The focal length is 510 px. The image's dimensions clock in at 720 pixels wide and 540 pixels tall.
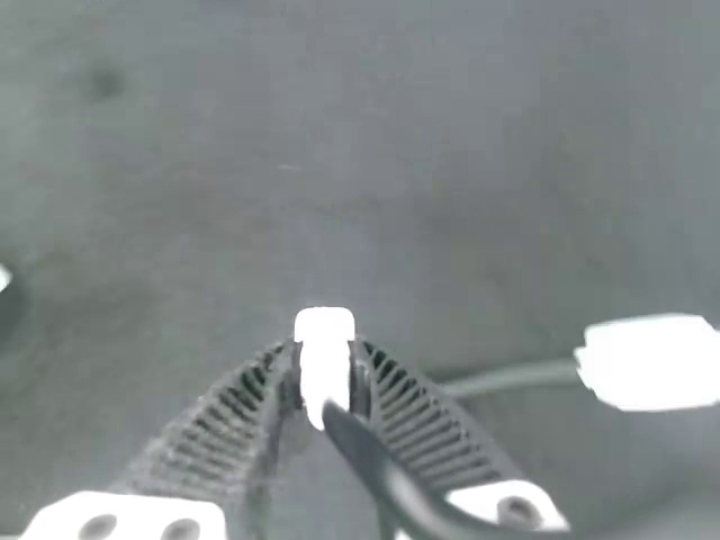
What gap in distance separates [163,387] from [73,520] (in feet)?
0.47

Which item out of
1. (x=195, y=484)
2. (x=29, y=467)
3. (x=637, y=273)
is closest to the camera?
(x=195, y=484)

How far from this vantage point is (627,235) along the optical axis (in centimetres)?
22.6

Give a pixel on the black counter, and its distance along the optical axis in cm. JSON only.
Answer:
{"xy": [338, 135], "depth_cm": 21.2}

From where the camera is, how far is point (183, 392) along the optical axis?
20.9 centimetres

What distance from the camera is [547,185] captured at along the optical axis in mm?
222

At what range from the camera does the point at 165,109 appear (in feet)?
0.67

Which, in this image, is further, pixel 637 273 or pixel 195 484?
pixel 637 273

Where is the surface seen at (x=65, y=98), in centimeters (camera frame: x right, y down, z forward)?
(-11.3, -6.4, 20.1)

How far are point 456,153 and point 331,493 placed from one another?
6.03 inches

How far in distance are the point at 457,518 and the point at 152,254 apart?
169mm

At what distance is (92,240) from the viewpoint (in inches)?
8.02

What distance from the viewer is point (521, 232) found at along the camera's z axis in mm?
221

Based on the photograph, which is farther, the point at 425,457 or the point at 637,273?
the point at 637,273

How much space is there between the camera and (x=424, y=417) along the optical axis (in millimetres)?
94

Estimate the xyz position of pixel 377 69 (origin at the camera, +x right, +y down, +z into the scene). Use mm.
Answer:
(10, -80, 212)

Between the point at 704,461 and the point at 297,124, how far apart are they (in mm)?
238

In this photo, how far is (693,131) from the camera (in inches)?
8.93
